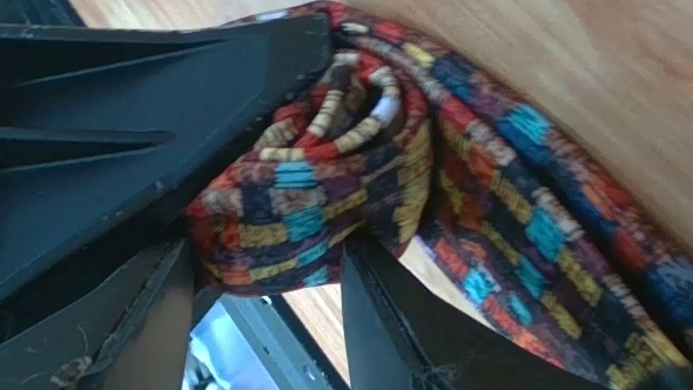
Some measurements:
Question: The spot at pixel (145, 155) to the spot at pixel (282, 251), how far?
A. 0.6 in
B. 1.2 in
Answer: B

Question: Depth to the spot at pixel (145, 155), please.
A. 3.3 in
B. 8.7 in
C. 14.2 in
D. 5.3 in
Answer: D

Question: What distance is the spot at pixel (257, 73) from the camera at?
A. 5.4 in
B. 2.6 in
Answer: A

